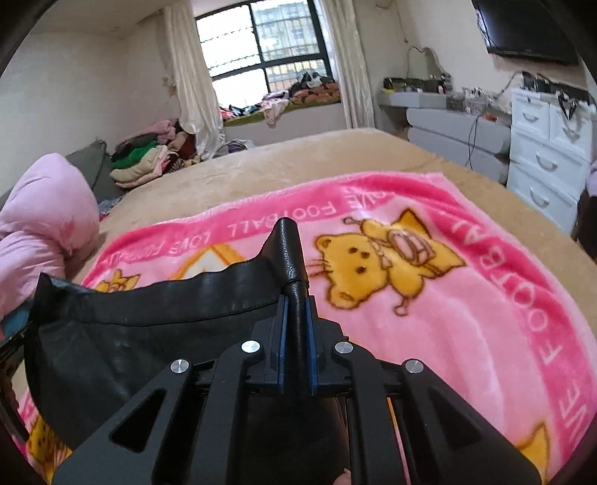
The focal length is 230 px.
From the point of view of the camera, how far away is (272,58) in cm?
239.1

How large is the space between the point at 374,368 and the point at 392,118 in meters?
2.887

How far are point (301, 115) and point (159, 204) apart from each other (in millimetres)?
2044

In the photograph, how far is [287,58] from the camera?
2405 mm

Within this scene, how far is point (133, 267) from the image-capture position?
0.456 metres

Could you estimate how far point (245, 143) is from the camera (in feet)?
7.294

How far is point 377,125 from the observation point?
2311 millimetres

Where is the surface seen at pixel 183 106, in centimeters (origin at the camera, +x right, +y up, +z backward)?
(-124.0, 151.9, -194.2)

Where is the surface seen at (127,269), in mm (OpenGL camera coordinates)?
(-416, -61, -449)

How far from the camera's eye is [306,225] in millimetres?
426

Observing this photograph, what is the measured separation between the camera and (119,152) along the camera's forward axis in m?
1.454

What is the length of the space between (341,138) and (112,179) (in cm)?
192.3

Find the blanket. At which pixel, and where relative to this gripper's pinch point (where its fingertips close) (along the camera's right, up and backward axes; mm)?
(485, 299), offset (220, -27, -66)

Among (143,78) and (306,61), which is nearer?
(143,78)

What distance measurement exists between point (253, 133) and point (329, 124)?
894mm

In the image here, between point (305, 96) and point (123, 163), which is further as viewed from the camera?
point (305, 96)

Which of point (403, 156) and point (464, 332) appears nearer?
point (464, 332)

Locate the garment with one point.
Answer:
(149, 328)

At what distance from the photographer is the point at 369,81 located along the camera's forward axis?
203.5 cm
